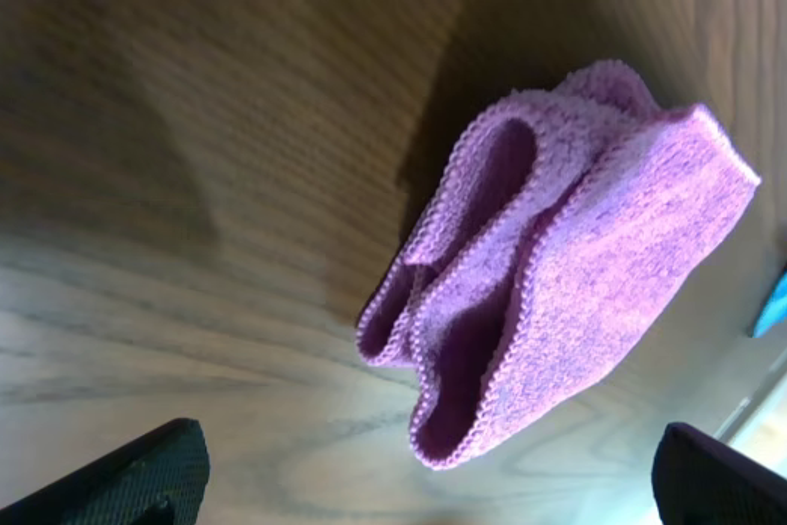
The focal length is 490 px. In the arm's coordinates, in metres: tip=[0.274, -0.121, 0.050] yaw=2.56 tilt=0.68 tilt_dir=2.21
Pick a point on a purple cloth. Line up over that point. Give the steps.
Purple cloth: pixel (594, 193)
Going straight down, the gripper lands at: (284, 279)
Gap right in the picture ≈ 0.065 m
Gap up in the picture ≈ 0.027 m
Picture right, in the arm's axes = (cos(yaw), sin(yaw)) = (cos(2.56), sin(2.56)) = (-0.836, 0.549)
Picture up, in the arm's axes = (-sin(yaw), cos(yaw)) = (-0.549, -0.836)
Move = gap right × picture right + gap up × picture up = 0.065 × (-0.836, 0.549) + 0.027 × (-0.549, -0.836) = (-0.069, 0.013) m
Target = tip + move = (0.274, -0.121) + (-0.069, 0.013) = (0.205, -0.108) m
Length of the move = √((-0.069)² + 0.013²) = 0.070 m
Already lined up (within 0.02 m)? 0.070 ≥ 0.02, so no
